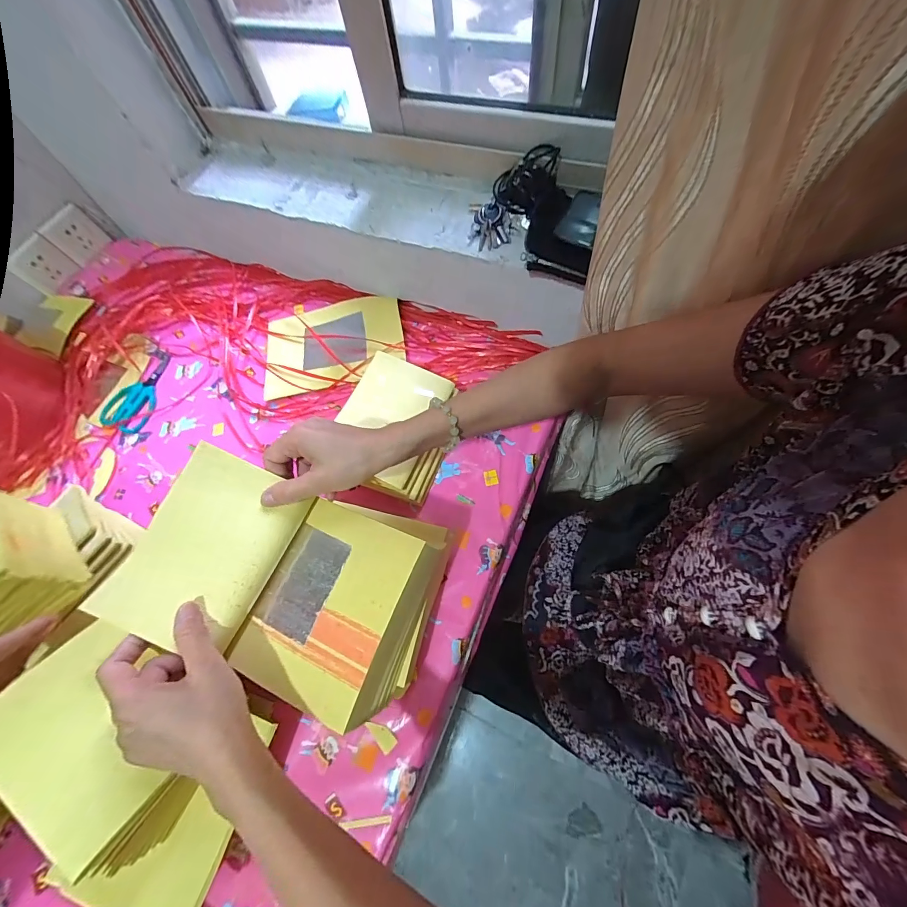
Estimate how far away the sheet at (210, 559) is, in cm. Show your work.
Edges: (256, 466), (145, 641)
True size across the view: about 18.2 cm
Size in pixels = sqrt((256 - 145)^2 + (641 - 466)^2) = 207 px
Focal length: about 380 px
Depth = focal length * true size / size in pixels = 380 * 18.2 / 207 = 33.4 cm
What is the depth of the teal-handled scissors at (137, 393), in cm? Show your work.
Edges: (168, 352), (112, 430)
True size across the view: about 16.0 cm
Size in pixels = sqrt((168 - 112)^2 + (430 - 352)^2) = 96 px
Depth = focal length * true size / size in pixels = 380 * 16.0 / 96 = 63.3 cm
